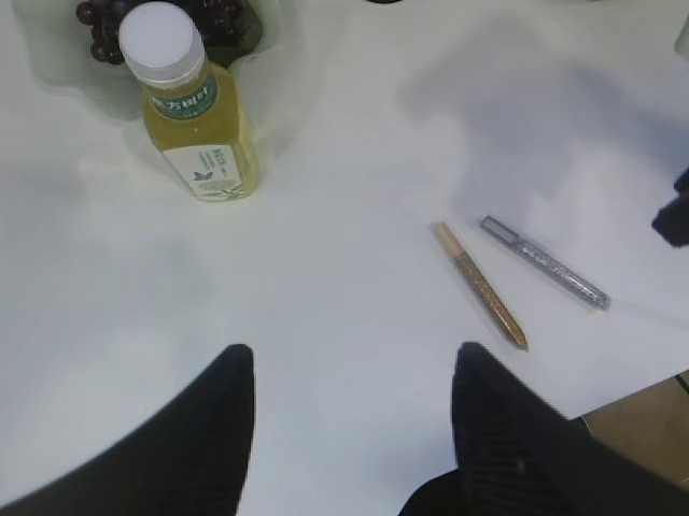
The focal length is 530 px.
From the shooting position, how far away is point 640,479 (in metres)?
0.07

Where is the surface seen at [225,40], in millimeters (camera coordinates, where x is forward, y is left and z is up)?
(453, 102, 171)

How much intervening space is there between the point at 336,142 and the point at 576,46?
25.4 centimetres

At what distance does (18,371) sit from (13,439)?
0.05m

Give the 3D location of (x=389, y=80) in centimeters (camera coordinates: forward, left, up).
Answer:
(49.8, -4.1, 15.1)

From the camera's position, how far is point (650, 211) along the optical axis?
1.591ft

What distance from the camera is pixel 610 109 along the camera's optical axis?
505 millimetres

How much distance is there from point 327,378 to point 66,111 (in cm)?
32.9

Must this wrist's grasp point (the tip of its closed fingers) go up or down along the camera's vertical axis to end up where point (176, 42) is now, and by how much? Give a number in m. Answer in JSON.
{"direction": "up", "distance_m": 0.133}

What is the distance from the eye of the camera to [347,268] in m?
0.46

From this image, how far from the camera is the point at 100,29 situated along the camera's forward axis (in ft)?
1.51

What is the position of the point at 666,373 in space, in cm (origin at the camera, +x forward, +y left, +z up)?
(45.5, -27.4, -11.4)

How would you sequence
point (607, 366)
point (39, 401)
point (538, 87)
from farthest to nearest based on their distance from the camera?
1. point (538, 87)
2. point (607, 366)
3. point (39, 401)

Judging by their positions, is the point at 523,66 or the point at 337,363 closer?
the point at 337,363

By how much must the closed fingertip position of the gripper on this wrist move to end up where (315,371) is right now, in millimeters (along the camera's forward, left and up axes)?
(318, 26, -77)

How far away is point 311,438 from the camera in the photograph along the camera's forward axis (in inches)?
16.82

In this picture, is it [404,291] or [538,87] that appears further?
[538,87]

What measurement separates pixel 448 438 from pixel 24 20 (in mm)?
483

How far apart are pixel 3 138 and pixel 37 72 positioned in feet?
0.26

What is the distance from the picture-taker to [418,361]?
0.45 m

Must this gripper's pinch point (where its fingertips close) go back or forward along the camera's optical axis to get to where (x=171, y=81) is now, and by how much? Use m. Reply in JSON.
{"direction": "forward", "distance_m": 0.161}

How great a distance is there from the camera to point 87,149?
467 millimetres

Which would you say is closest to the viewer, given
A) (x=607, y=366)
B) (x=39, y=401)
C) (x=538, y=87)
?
(x=39, y=401)

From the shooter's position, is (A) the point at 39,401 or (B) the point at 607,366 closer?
(A) the point at 39,401

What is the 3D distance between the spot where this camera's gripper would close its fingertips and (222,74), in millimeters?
266

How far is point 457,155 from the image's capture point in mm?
486

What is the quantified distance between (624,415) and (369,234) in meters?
0.27
